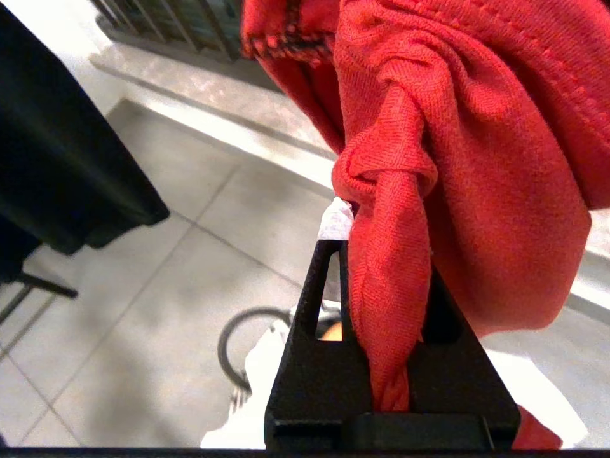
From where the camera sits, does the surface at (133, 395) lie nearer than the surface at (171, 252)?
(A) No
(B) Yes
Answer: (B)
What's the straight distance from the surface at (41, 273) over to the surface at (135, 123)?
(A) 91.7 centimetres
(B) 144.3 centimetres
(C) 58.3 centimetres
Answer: (C)
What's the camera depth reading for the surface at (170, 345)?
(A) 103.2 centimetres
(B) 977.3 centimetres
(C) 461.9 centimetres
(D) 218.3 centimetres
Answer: (A)
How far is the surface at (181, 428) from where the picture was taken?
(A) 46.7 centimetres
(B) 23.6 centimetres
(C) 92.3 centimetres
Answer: (C)
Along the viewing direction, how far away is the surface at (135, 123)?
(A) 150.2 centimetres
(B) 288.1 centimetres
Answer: (A)
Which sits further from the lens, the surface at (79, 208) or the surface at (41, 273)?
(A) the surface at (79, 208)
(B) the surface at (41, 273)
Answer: (B)
